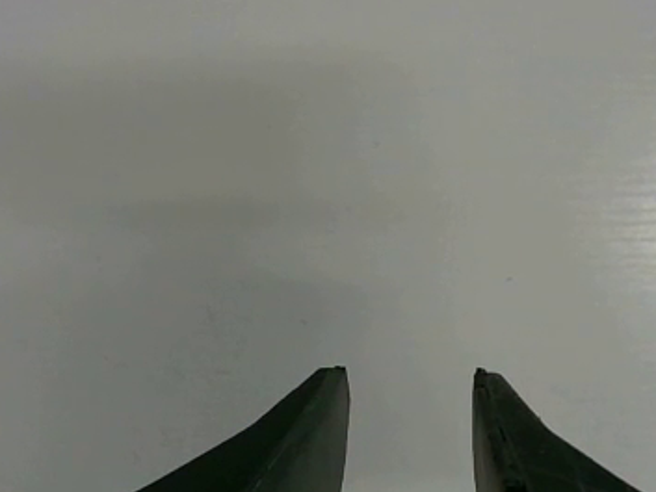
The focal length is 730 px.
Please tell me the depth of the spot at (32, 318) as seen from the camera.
approx. 0.279m

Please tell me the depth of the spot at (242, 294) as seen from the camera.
approx. 0.257m

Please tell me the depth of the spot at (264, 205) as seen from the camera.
approx. 0.253m

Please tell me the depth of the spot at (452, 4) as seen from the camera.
approx. 0.231m

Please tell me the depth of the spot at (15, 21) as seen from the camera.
approx. 0.270m

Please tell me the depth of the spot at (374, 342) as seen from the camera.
approx. 0.247m

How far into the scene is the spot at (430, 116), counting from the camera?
approx. 0.236m

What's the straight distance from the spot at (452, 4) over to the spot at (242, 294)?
approx. 0.118m

